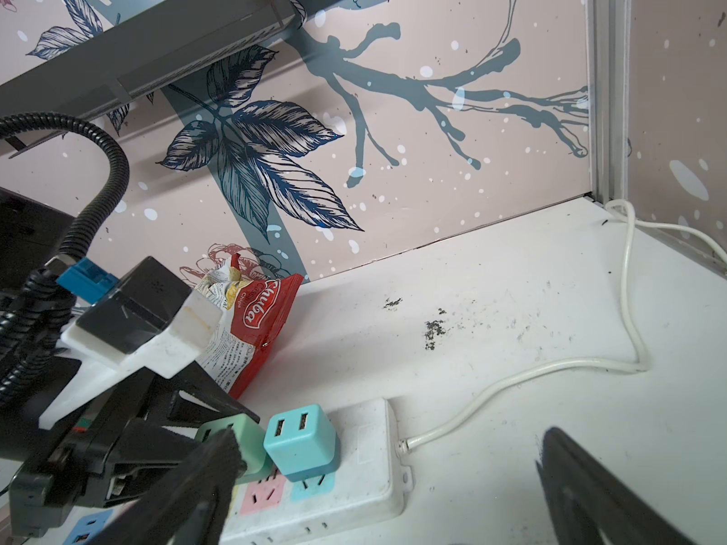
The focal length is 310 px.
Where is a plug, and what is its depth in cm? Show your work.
Position in the image: (301, 441)
Endpoints: (267, 453), (336, 434)
Span in the image = √((336 − 267)² + (453 − 434)²) = 72 px
Real span ≈ 4.8 cm
Depth = focal length × real span ÷ span in the image = 310 × 4.8 ÷ 72 = 20.7 cm
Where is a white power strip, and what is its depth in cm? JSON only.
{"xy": [280, 512], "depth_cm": 21.7}
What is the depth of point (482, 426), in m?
0.252
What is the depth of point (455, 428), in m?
0.258
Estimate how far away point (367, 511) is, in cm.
21.0
